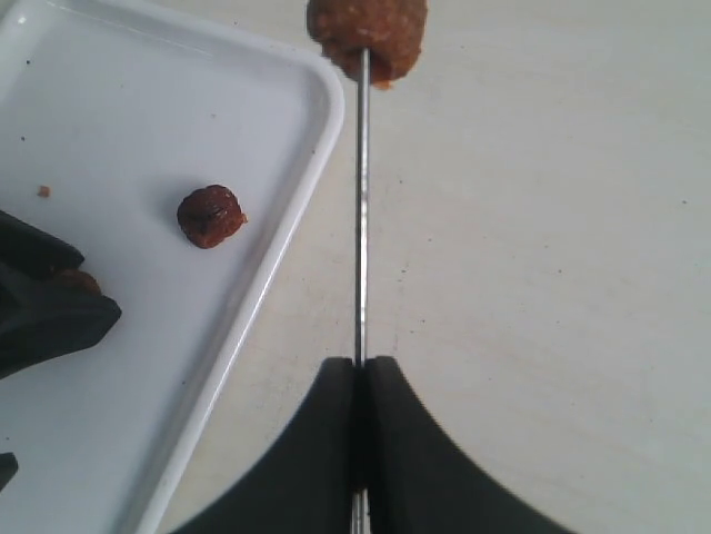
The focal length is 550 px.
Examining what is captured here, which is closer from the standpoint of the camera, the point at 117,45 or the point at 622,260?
the point at 622,260

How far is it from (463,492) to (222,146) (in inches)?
8.24

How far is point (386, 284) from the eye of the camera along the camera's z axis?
0.22 m

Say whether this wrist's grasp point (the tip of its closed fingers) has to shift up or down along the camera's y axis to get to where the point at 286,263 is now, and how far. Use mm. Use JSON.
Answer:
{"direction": "up", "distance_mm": 26}

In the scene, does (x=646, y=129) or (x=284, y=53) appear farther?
(x=284, y=53)

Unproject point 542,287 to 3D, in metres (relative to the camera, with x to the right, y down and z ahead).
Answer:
(0.072, 0.016, 0.209)

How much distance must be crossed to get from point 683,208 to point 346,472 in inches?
7.34

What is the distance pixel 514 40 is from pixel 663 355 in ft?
0.46

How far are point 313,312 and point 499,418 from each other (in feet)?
0.27

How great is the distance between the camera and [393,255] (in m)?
0.22

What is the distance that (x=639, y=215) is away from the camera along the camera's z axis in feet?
0.69

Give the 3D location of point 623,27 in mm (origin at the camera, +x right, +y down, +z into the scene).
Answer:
(112, -90, 229)

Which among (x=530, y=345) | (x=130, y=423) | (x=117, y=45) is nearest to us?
(x=530, y=345)

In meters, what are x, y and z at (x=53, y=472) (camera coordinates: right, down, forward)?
(-0.123, 0.093, 0.227)

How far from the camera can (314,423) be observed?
0.288 feet

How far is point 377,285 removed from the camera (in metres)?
0.22

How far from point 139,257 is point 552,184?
178 mm

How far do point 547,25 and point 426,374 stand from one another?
0.15m

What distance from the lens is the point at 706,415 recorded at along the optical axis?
7.42 inches

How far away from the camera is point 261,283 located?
225mm

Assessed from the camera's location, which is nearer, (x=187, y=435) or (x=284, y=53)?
(x=187, y=435)

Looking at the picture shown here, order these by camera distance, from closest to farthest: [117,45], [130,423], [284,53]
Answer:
[130,423] < [284,53] < [117,45]

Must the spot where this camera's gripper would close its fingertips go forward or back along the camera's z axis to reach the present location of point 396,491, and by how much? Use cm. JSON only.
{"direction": "back", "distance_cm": 5.2}

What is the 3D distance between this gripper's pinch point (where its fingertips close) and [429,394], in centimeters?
9.4

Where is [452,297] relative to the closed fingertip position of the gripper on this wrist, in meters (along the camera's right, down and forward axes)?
(0.037, -0.013, 0.094)

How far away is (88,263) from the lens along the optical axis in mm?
247

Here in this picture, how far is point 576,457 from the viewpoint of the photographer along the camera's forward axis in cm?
19.3
